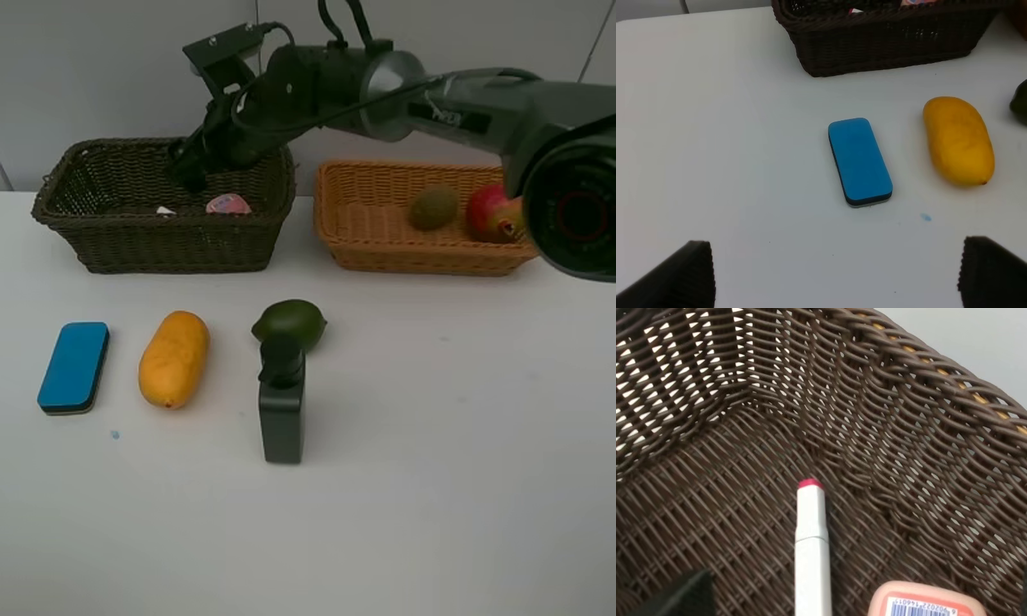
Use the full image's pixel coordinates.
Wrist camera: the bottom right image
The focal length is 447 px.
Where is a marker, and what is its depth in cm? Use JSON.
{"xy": [813, 569], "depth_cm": 22.4}
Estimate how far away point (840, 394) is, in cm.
24.7
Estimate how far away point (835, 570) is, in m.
0.247
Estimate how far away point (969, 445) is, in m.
0.206
